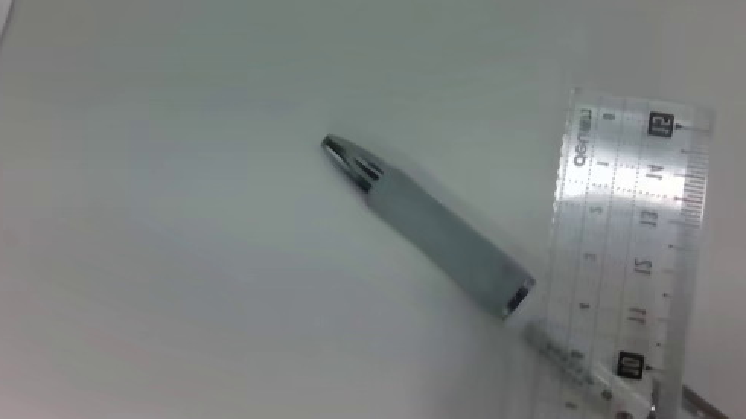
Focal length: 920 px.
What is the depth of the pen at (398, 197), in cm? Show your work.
Physical size ≈ 5.7 cm
Endpoints: (329, 136), (519, 302)
Size in the image = √((519 − 329)² + (302 − 136)²) = 252 px
Depth = focal length × physical size ÷ size in the image = 920 × 5.7 ÷ 252 = 20.8 cm
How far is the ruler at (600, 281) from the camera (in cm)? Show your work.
Physical size ≈ 3.0 cm
Endpoints: (549, 275), (691, 292)
Size in the image = √((691 − 549)² + (292 − 275)²) = 143 px
Depth = focal length × physical size ÷ size in the image = 920 × 3.0 ÷ 143 = 19.3 cm
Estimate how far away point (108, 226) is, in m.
0.213
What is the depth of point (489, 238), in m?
0.207
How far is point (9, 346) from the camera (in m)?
0.207
